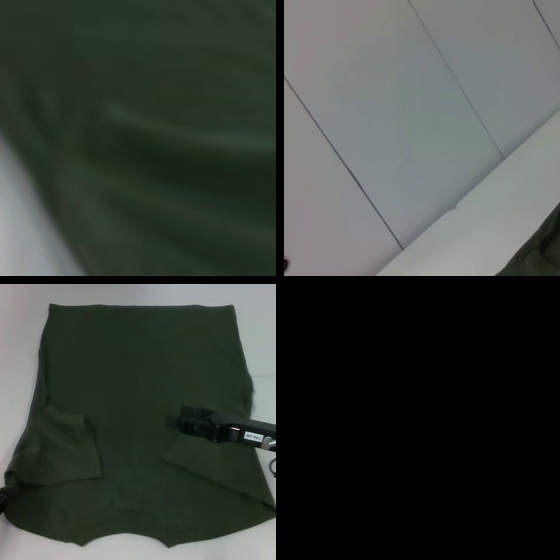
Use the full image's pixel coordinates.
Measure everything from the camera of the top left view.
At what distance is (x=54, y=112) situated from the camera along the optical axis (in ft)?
1.214

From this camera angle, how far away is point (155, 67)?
1.398 feet

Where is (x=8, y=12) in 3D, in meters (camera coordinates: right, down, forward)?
(-0.071, -0.070, 0.447)

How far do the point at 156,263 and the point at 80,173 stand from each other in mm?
59

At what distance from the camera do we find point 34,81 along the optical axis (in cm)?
39.0

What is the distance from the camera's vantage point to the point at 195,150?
1.183ft

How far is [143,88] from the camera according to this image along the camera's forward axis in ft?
1.327

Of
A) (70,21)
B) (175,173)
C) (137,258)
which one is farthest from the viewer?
(70,21)

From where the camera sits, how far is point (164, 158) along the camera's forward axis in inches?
13.84

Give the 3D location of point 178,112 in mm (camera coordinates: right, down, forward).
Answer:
(20, -13, 390)

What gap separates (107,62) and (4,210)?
0.137 metres

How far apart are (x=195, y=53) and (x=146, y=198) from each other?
0.149 m

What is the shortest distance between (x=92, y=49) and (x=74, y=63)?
0.020 metres

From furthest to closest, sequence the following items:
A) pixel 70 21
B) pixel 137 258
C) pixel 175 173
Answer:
1. pixel 70 21
2. pixel 175 173
3. pixel 137 258

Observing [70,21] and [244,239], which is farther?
[70,21]

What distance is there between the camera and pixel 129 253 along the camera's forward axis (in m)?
0.295

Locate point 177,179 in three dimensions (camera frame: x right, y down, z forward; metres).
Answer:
(0.017, 0.018, 0.339)

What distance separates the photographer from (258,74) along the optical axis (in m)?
0.444

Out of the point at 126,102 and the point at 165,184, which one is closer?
the point at 165,184

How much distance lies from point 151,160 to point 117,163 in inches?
0.60

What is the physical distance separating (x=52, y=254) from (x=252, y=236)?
8.0 cm

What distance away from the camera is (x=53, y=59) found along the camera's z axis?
412 mm
